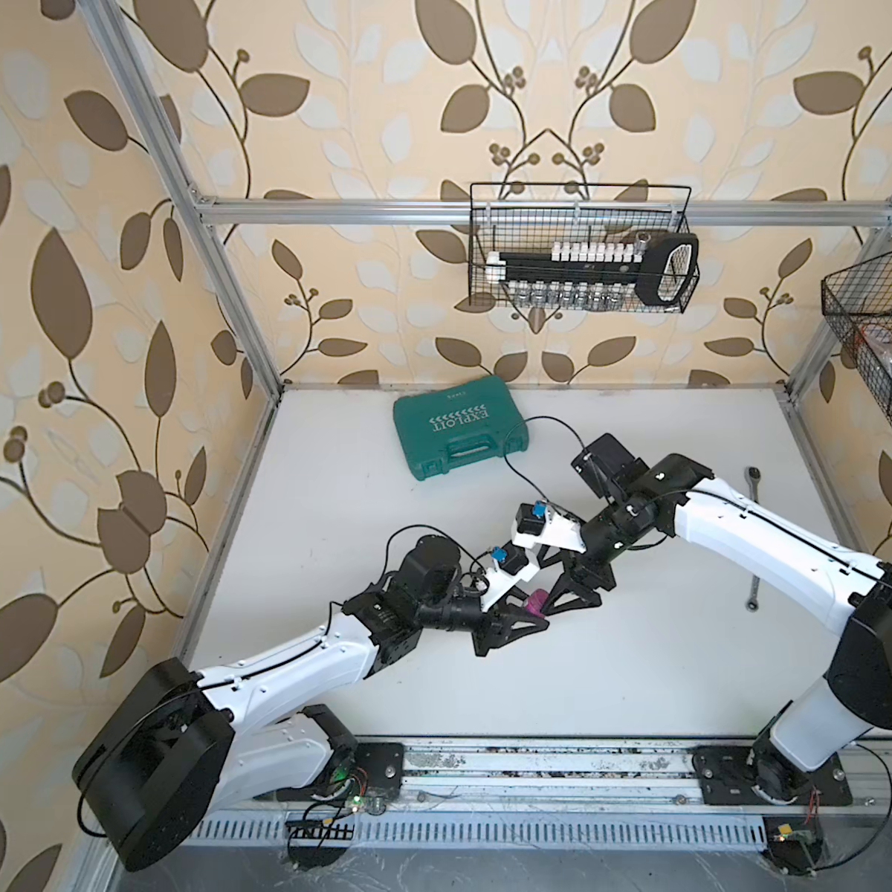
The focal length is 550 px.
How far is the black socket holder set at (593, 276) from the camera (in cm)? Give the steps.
Edges: (591, 242), (595, 311)
Physical size ~ 11.5 cm
Size in the image = sqrt((595 - 591)**2 + (311 - 242)**2) = 69 px
Depth = focal length * physical size / size in the image = 550 * 11.5 / 69 = 91.7 cm
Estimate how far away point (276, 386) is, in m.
1.255
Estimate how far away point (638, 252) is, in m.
0.830
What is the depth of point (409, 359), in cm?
121.9
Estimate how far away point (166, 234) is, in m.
0.903
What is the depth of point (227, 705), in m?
0.449
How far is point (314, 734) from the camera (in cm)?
63.7
